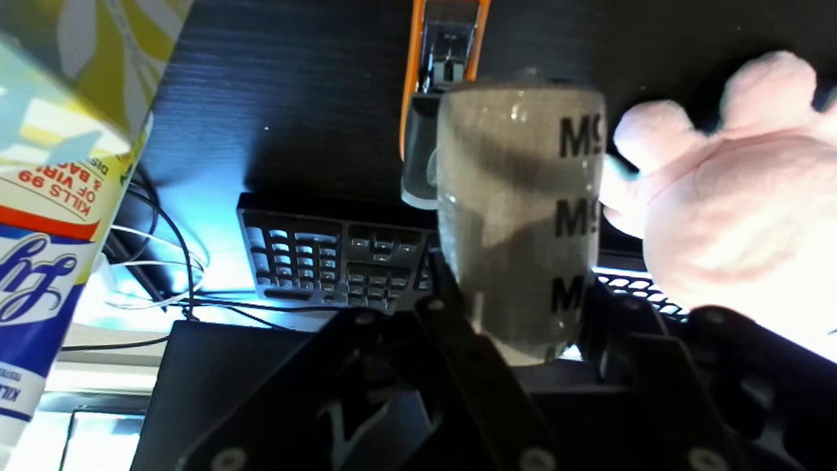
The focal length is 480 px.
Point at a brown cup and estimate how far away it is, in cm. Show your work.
Pixel: (516, 195)
Endpoints: (438, 211), (599, 222)
Apparent span = √((599 − 438)² + (222 − 211)²) = 161 px
Actual span ≈ 4.7 cm
Depth = focal length × actual span / apparent span = 480 × 4.7 / 161 = 14.0 cm
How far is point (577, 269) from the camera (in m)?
0.140
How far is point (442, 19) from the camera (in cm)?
21.9
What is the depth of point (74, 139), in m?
0.125
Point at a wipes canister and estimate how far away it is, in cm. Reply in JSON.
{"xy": [39, 281], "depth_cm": 21.1}
